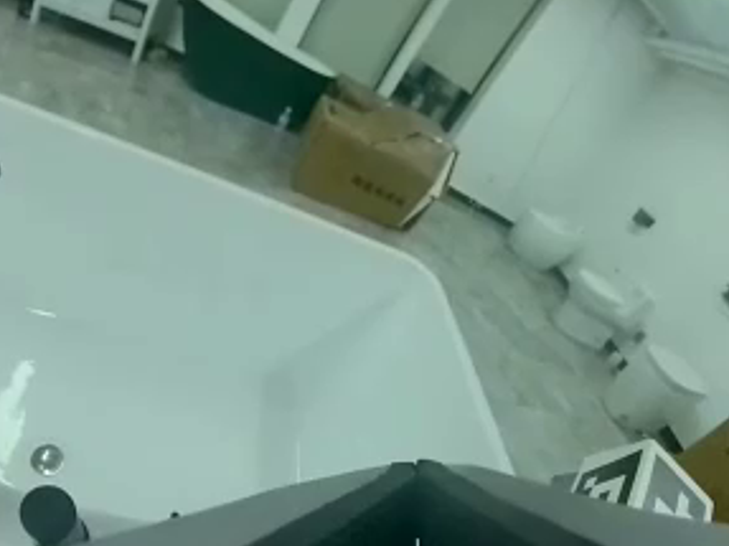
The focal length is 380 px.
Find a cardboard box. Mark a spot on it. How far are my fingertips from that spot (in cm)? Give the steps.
Where the fingertips would meet: at (430, 451), depth ≈ 11.0 cm
Cardboard box: at (372, 158), depth ≈ 209.5 cm
Ahead = object depth - fingertip depth = 209.5 - 11.0 = 198.5 cm
Right of the fingertips ≈ -18.8 cm
Down from the fingertips ≈ -70.6 cm
Total distance = √(ahead² + right² + down²) = √(198.5² + (-18.8)² + (-70.6)²) = 211.5 cm
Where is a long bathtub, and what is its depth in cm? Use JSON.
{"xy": [133, 313], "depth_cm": 79.2}
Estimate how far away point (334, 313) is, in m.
0.952
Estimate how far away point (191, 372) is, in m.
0.876
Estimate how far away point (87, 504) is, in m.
0.546
